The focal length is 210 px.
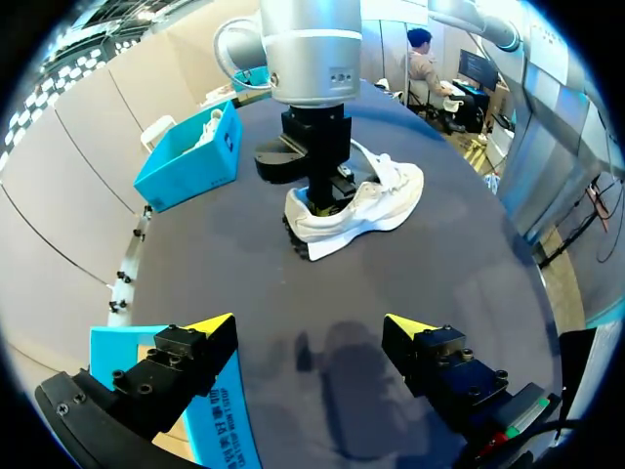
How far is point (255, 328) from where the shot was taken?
1.020 ft

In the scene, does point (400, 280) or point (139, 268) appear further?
point (139, 268)

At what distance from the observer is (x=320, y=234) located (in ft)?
1.026

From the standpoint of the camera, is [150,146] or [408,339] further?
[150,146]

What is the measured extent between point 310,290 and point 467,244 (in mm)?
312

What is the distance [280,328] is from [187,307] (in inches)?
8.16

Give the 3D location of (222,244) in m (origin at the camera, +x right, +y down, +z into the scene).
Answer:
(-0.189, 0.011, 0.414)

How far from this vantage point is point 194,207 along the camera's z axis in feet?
1.650

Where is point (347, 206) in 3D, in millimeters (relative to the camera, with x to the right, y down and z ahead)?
(54, -48, 298)

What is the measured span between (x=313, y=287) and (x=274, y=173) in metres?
0.197

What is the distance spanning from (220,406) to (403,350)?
0.255 metres

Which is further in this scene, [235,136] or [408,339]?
[235,136]

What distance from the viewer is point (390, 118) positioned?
0.579 m

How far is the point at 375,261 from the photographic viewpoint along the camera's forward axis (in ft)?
1.108

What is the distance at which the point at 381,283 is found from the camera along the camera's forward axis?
0.315 meters

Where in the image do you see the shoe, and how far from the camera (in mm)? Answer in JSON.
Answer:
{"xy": [376, 201], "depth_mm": 297}

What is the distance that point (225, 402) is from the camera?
201 mm

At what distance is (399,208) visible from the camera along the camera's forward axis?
33.6 centimetres
